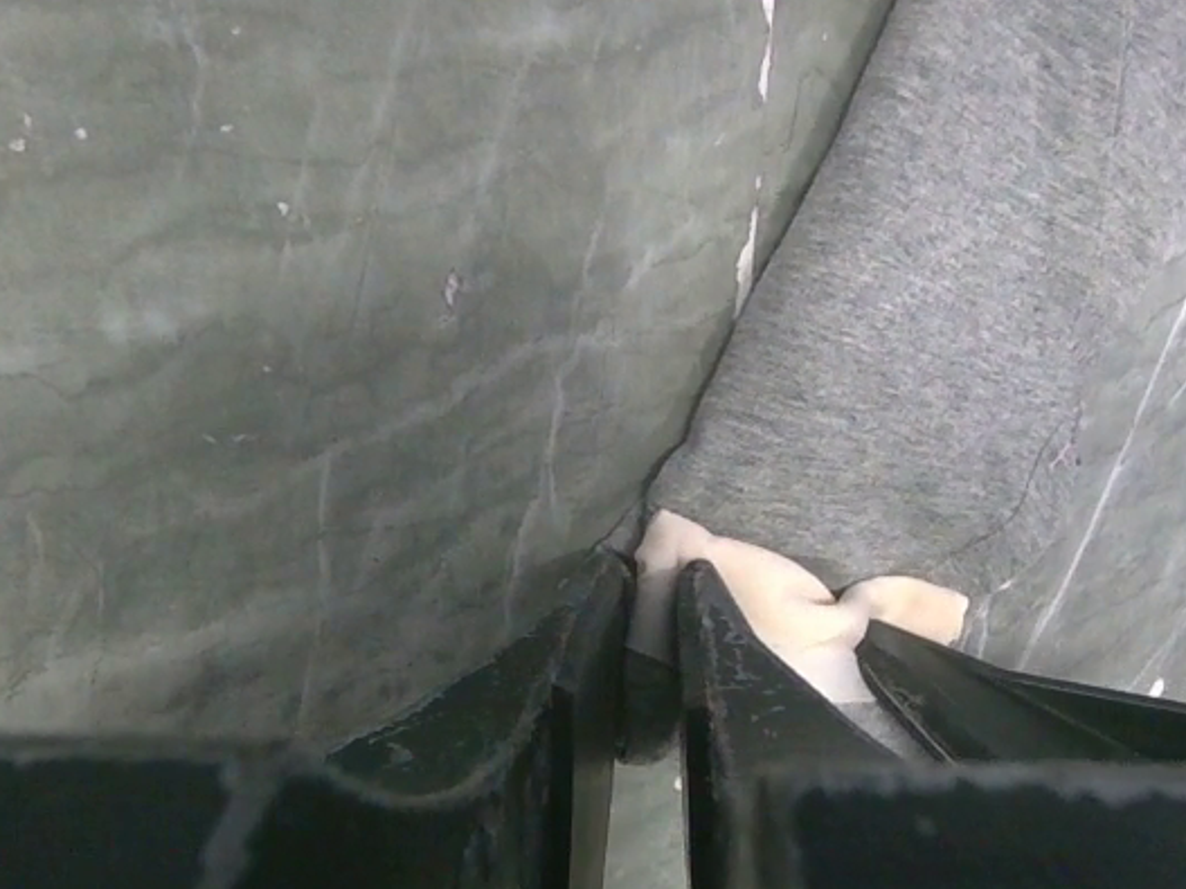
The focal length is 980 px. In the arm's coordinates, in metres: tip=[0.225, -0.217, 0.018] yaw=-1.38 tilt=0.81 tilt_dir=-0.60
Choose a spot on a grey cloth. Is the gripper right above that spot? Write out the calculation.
Grey cloth: pixel (1092, 41)
Where the gripper would land: (615, 550)
Error right in the image ≈ 0.099 m
Error up in the image ≈ 0.079 m
Image right, in the arm's axes = (cos(yaw), sin(yaw)) = (cos(-1.38), sin(-1.38)) = (0.190, -0.982)
Image up, in the arm's axes = (-sin(yaw), cos(yaw)) = (0.982, 0.190)
Move = error right × image right + error up × image up = 0.099 × (0.190, -0.982) + 0.079 × (0.982, 0.190) = (0.096, -0.082) m
Goal = tip + move = (0.225, -0.217) + (0.096, -0.082) = (0.321, -0.299) m
Distance to move = √(0.096² + (-0.082)²) = 0.126 m
Lined up (within 0.02 m)? 0.126 ≥ 0.02, so no
